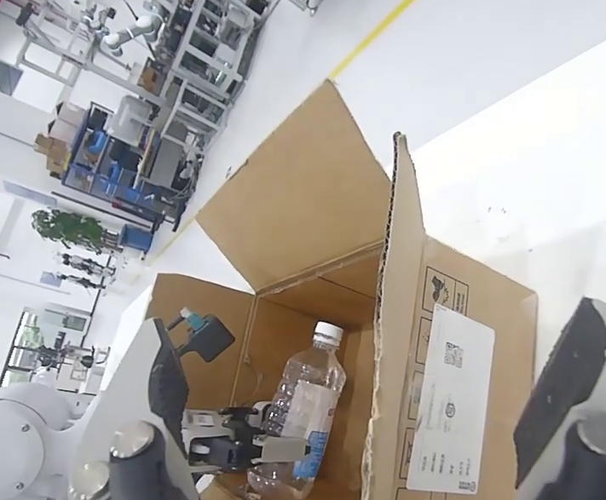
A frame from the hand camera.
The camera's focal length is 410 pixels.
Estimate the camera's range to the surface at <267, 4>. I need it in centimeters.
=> about 559.8cm
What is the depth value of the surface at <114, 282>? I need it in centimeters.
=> about 733.7cm
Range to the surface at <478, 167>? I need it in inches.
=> about 19.2in
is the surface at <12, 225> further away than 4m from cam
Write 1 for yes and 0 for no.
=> 1
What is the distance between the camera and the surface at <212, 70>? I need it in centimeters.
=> about 545.6cm
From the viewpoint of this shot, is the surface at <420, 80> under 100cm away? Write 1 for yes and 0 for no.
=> 0
